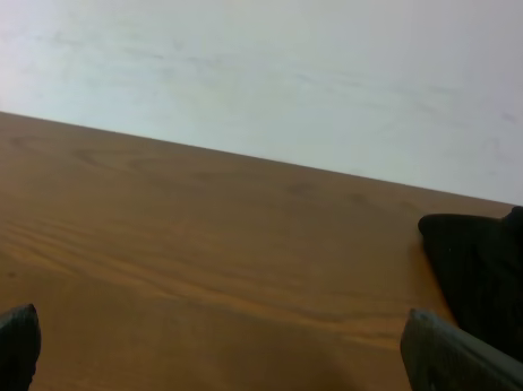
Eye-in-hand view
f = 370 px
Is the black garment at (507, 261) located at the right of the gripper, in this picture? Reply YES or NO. YES
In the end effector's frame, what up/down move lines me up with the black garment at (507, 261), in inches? 4.3 inches down
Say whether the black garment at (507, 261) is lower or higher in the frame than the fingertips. higher
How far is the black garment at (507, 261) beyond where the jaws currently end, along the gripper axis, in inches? 7.8 inches
